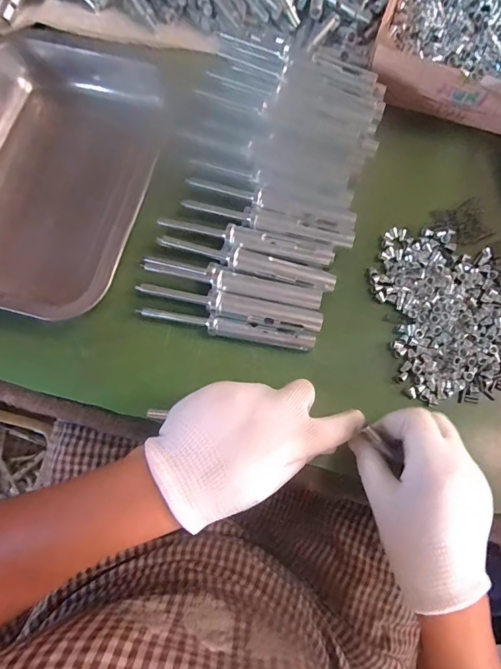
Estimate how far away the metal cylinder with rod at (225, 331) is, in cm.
31.4
